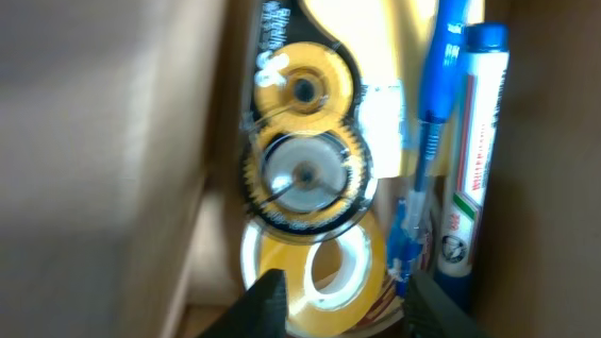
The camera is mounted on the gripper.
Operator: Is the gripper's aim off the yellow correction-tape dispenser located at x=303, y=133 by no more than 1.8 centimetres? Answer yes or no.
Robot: no
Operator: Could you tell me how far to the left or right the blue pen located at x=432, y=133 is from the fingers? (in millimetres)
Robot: Maybe 32 millimetres right.
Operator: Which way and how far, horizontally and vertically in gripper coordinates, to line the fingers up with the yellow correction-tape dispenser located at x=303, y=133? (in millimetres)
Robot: In the gripper frame, pointing the fingers straight at the yellow correction-tape dispenser located at x=303, y=133 calls for a shift of 11 millimetres left and 34 millimetres up.
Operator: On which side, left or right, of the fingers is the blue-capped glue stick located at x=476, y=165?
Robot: It's right for the blue-capped glue stick located at x=476, y=165.
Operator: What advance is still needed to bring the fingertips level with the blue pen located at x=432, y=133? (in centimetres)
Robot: About 4.3 centimetres, forward only.
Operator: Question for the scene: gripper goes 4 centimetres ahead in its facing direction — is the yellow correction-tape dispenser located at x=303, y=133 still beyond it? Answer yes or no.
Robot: no
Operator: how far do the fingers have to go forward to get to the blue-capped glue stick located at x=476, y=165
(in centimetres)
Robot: About 4.0 centimetres.
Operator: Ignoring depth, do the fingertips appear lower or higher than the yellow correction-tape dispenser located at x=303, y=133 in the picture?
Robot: The fingertips are lower in the picture.
